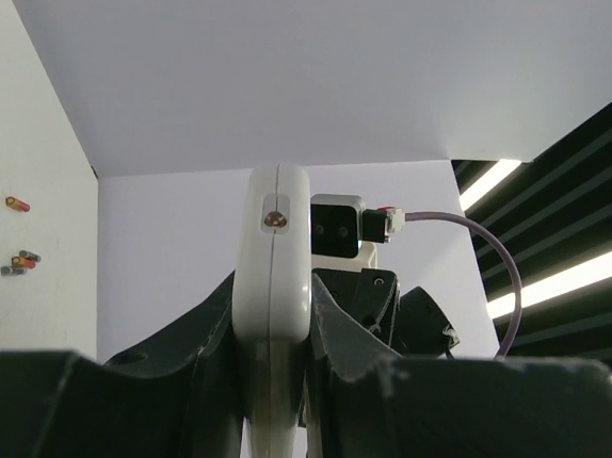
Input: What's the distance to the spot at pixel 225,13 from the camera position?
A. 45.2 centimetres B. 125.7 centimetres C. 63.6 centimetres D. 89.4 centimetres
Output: C.
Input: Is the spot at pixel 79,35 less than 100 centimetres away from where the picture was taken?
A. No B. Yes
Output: B.
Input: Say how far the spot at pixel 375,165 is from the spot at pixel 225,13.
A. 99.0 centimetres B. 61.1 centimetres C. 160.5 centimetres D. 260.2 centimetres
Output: B.
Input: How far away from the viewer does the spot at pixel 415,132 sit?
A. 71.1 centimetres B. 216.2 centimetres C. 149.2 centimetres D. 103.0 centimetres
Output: D.
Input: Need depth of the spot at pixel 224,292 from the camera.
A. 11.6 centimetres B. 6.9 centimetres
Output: A.
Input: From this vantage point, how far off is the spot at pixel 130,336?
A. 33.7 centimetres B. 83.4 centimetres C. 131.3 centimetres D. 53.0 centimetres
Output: B.
